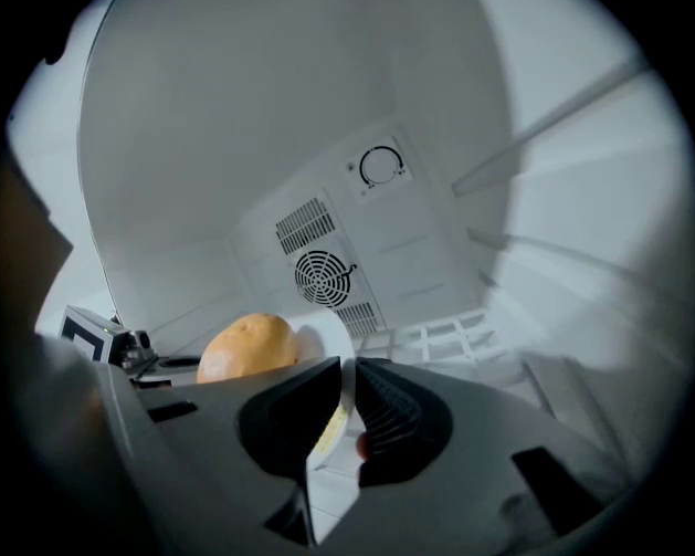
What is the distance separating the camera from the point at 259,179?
0.528 feet

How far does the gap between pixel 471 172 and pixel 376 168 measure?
0.340 feet

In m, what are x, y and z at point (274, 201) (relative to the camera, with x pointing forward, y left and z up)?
(0.208, 0.101, 0.106)

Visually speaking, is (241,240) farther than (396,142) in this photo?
Yes

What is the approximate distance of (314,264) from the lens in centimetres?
20.7

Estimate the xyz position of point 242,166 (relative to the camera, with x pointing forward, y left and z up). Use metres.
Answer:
(0.125, 0.100, 0.106)

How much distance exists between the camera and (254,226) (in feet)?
0.766

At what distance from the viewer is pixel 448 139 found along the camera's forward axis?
0.081m

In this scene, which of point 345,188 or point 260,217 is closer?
point 345,188

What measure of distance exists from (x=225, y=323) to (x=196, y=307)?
0.055m

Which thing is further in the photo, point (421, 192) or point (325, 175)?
point (325, 175)

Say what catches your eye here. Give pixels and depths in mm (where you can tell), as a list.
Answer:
- white wire shelf [456,332]
- food [249,346]: 110 mm
- plate [324,344]
- fan grille [322,276]: 208 mm
- dial [381,167]: 152 mm

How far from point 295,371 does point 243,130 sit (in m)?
0.167

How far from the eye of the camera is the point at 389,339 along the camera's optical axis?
0.178m

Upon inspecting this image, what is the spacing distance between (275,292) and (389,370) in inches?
9.18

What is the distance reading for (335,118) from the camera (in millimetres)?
115

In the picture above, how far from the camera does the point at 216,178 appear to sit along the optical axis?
119mm

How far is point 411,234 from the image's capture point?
16.8 cm
